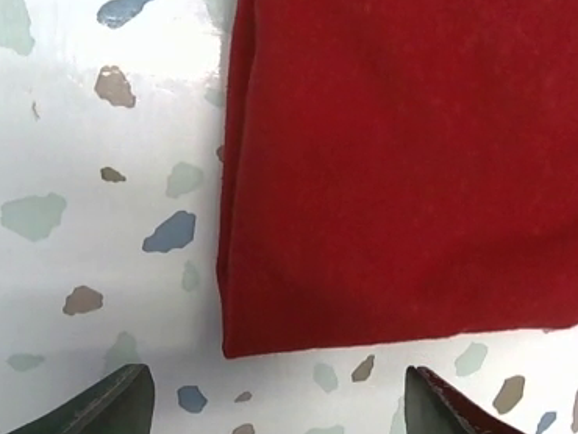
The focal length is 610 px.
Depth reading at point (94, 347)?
In camera coordinates, point (94, 347) has a depth of 163 mm.

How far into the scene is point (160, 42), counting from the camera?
Looking through the camera, point (160, 42) is about 160 mm away.

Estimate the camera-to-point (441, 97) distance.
The estimated depth of point (441, 97) from the camera is 178 mm.

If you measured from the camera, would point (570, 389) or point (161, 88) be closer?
In this photo, of point (570, 389) and point (161, 88), the one closer to the camera is point (161, 88).

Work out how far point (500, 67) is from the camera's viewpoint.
The range from the camera to point (500, 67) is 183 mm.

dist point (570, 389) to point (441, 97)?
distance from point (570, 389) to point (441, 97) is roughly 130 mm

